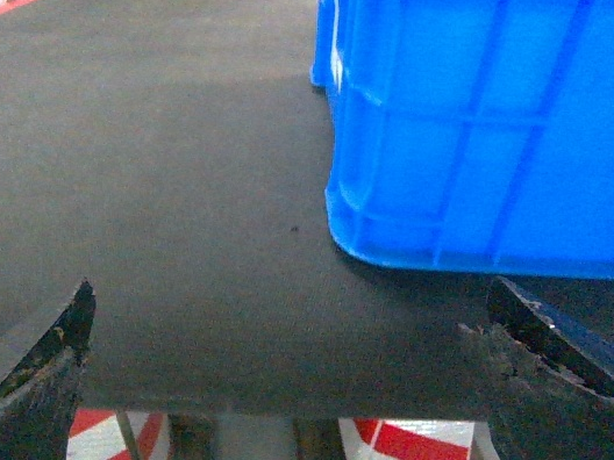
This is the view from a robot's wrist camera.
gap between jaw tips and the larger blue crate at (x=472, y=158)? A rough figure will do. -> about 0.14 m
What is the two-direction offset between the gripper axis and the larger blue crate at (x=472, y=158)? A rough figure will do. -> 0.09 m right and 0.02 m down
